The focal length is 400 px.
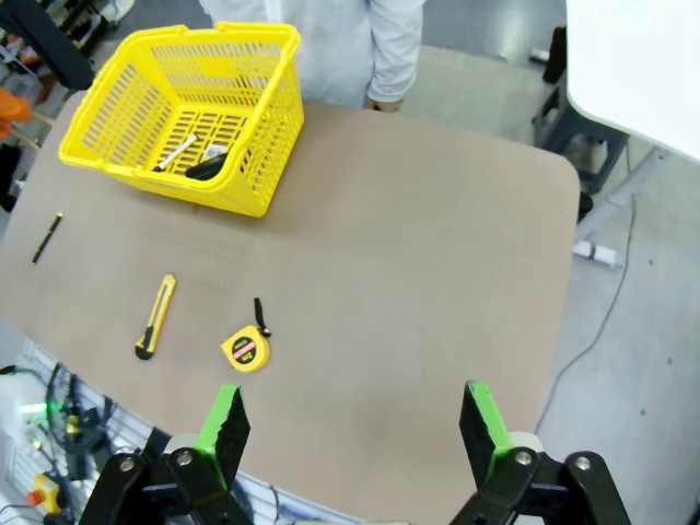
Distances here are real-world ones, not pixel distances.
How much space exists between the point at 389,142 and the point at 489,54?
5.153 ft

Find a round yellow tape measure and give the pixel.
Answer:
(246, 348)

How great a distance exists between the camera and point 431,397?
50.1cm

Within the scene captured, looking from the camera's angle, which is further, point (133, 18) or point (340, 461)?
point (133, 18)

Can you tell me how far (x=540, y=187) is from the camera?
0.545 m

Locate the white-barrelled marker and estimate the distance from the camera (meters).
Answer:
(176, 153), 0.637 meters

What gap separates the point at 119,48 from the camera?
1.697 feet

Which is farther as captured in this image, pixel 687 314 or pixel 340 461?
pixel 687 314

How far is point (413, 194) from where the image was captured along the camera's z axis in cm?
57.2

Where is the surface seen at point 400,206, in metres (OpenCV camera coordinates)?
(0.074, -0.098, 0.571)

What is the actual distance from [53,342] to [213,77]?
58.8 centimetres

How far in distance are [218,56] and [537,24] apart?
6.646 feet

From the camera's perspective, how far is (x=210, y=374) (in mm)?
555

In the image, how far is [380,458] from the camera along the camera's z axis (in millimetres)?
491

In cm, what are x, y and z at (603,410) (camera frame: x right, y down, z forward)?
(95.2, 51.7, 122.2)

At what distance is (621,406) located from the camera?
1.211 metres

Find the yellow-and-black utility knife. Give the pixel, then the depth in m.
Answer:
(156,317), 0.581 m

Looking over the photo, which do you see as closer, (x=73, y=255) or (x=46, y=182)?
(x=73, y=255)

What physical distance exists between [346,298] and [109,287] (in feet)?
1.411

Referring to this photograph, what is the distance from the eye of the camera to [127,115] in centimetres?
57.8
